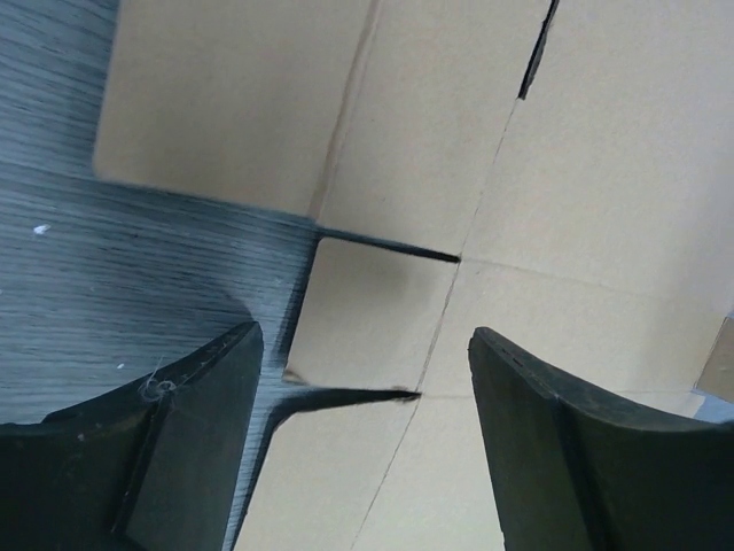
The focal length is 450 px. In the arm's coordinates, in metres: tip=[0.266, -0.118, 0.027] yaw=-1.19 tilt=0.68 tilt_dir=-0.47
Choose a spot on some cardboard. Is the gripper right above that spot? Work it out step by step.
Cardboard: at (375, 301)
Going straight down, the gripper lands at: (340, 310)
Offset right in the image ≈ 0.015 m
Offset up in the image ≈ -0.001 m
Image right, in the arm's axes = (cos(yaw), sin(yaw)) = (cos(-1.19), sin(-1.19)) = (0.372, -0.928)
Image up, in the arm's axes = (-sin(yaw), cos(yaw)) = (0.928, 0.372)
Move = offset right × image right + offset up × image up = 0.015 × (0.372, -0.928) + (-0.001) × (0.928, 0.372) = (0.005, -0.014) m
New position = tip + move = (0.266, -0.118) + (0.005, -0.014) = (0.271, -0.132) m
Distance to move = √(0.005² + (-0.014)²) = 0.015 m
Lined up (within 0.02 m)? 0.015 < 0.02, so yes
